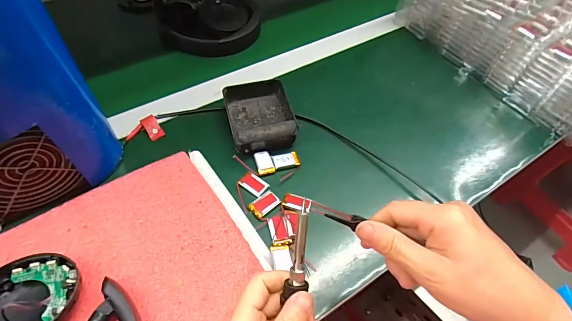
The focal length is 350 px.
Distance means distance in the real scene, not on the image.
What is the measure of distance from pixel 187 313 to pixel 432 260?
21.5 centimetres

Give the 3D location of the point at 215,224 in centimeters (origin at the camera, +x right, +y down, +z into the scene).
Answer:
(-7.3, 6.7, 36.6)

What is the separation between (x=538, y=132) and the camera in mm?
512

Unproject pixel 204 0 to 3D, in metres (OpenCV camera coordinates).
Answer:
(-0.134, -0.265, 0.586)

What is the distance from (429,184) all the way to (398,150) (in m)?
0.06

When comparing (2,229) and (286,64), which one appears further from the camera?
(286,64)

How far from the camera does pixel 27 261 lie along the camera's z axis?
311 mm

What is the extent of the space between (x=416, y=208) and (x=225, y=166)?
0.771ft

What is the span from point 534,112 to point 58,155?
604mm

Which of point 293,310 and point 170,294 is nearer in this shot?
point 293,310

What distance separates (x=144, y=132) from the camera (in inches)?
17.21

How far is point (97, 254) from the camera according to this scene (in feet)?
1.11

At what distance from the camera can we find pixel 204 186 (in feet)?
1.29

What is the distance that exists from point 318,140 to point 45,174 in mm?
301

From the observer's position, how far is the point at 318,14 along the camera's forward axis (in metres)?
0.64

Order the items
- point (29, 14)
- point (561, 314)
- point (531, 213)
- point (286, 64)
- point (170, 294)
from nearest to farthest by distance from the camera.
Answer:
point (561, 314), point (29, 14), point (170, 294), point (286, 64), point (531, 213)

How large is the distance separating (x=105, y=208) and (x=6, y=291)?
0.342ft

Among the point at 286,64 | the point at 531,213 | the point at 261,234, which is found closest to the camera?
the point at 261,234

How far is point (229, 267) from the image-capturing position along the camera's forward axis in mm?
343

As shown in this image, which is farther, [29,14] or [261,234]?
[261,234]

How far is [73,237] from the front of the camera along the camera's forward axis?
0.35 m

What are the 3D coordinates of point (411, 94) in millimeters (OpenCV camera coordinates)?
(189, -100, 534)

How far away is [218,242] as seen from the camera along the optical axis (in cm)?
35.7
